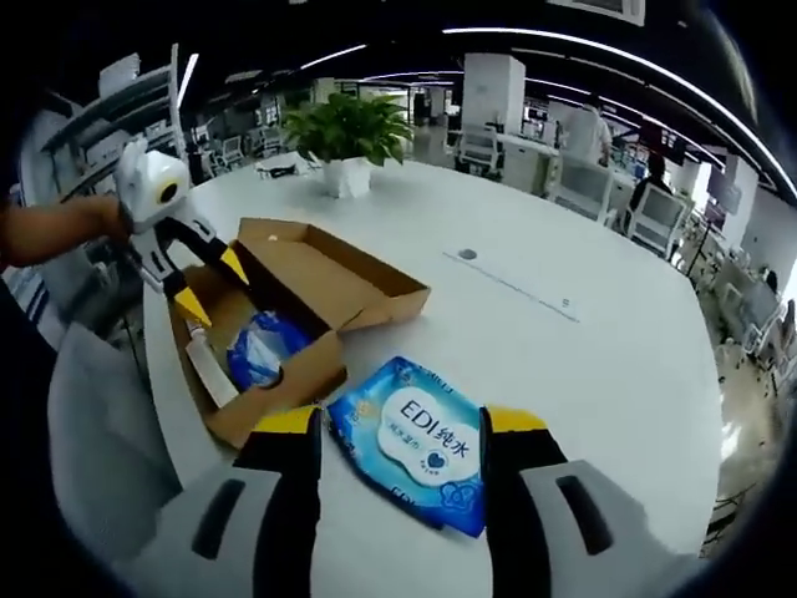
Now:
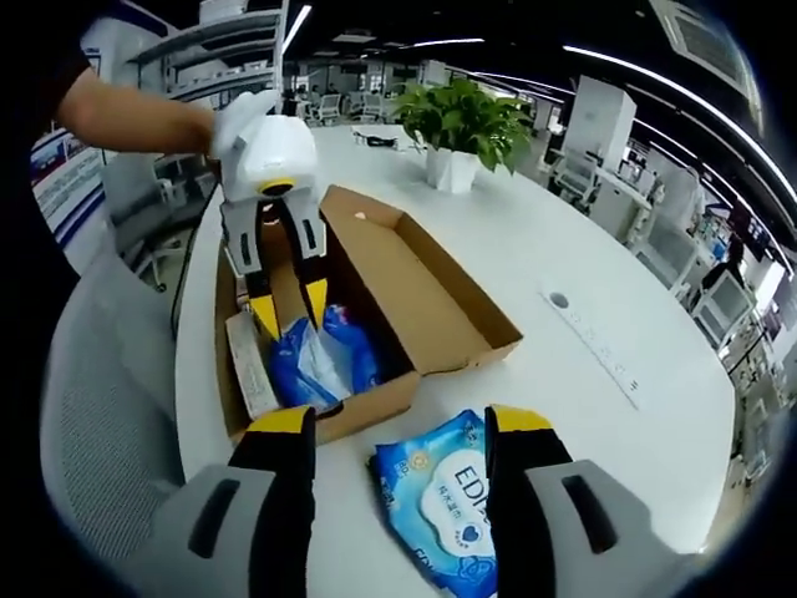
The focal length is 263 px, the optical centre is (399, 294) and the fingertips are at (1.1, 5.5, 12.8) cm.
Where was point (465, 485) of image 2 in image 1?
[412, 417]
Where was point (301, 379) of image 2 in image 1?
[253, 370]
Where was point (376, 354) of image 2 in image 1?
[304, 335]
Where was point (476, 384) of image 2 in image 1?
[401, 339]
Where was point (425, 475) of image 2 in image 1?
[374, 418]
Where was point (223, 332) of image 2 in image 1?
[185, 355]
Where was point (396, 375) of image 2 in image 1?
[317, 338]
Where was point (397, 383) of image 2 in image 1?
[319, 343]
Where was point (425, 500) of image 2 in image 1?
[382, 440]
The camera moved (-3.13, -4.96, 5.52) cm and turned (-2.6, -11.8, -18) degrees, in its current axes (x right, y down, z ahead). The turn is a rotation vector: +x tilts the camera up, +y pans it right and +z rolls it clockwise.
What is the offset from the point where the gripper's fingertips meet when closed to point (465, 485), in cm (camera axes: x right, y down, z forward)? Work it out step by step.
In image 1: (412, 417)
Lens distortion: too large to triangulate
Depth ~ 17.3 cm
Right of the camera ~ 5.5 cm
Down from the camera ~ 16.0 cm
Offset = (right, down, depth) - fingertips = (5.5, 16.0, 17.3) - (1.1, 5.5, 12.8) = (4.4, 10.5, 4.5) cm
Between the fingers? no
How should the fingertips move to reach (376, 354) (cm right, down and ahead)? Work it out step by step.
In image 1: (304, 335)
Lens distortion: small
Without the rotation = (304, 335) rotated by (2.6, 11.8, 18) degrees = (356, 300)
Shift in y = 300 - 354 = -54 px
Pixels from centre = 300 - 294 = 6 px
Depth = (focal length * move down - pixels from centre * move ahead) / shift = (263 * (-4.96) - 6 * 5.52) / (-54) = (-1304.48 - 33.12) / (-54) = -1337.6 / (-54) = 24.8 cm
Right of the camera ~ -2.2 cm
Down from the camera ~ 5.8 cm
Offset = (right, down, depth) - fingertips = (-2.2, 5.8, 24.8) - (1.1, 5.5, 12.8) = (-3.3, 0.3, 12.0) cm
Between the fingers? no
